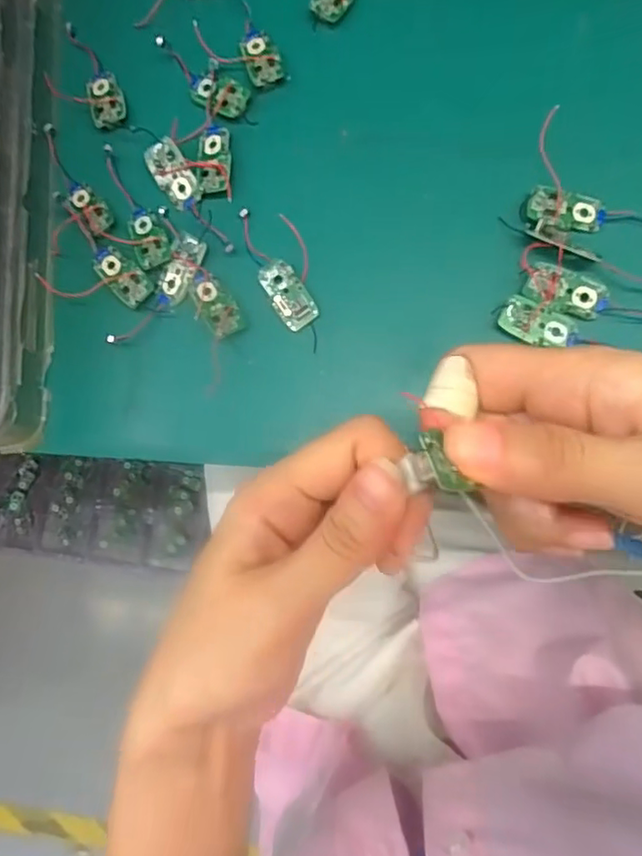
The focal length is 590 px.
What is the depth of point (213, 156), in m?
0.315
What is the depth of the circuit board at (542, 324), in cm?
28.8
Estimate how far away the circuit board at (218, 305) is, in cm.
31.2
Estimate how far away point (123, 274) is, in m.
0.318
